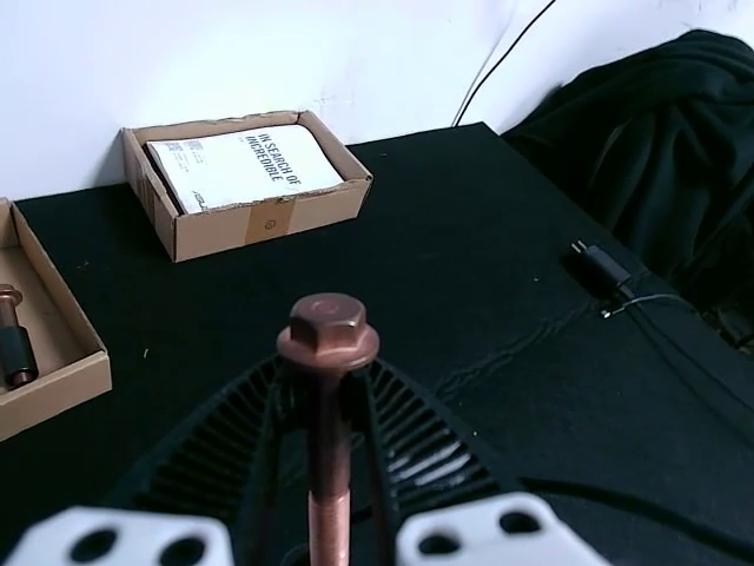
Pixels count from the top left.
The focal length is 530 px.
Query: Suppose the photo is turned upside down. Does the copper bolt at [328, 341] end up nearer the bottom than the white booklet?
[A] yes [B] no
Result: B
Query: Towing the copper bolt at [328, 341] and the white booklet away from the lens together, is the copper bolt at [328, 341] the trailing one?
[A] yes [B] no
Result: A
